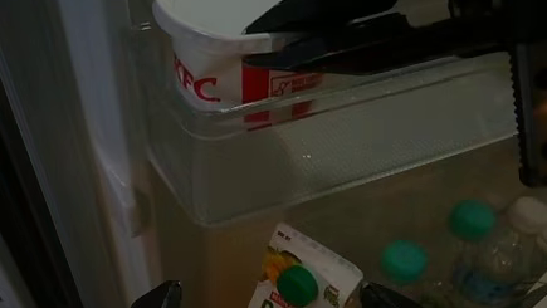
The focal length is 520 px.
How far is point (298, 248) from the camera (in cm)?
32.5
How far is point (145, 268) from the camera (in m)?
0.290
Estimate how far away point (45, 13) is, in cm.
20.6
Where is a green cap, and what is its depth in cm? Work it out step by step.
Location: (297, 286)
Edge pixels: (284, 270), (311, 302)
Size in the image = √((311 - 284)² + (302 - 270)²) = 42 px
Actual size ≈ 2.6 cm
Distance = focal length · actual size / size in the image = 520 · 2.6 / 42 = 32.2 cm
